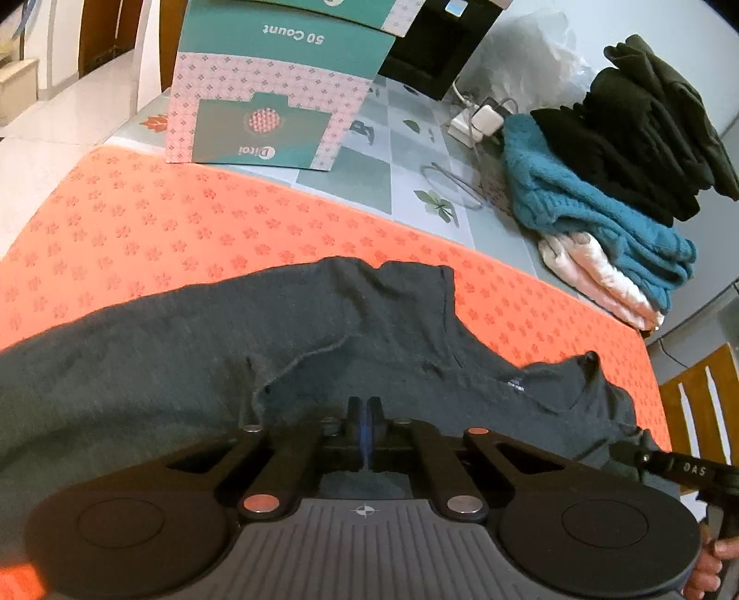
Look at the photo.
Of pixel (542, 508) and pixel (345, 173), the more remote from the camera is pixel (345, 173).
The image puts pixel (520, 323) at a depth of 13 inches.
Measured from the camera, pixel (605, 184) is 13 inches away.
The depth of pixel (277, 361) is 7 inches.
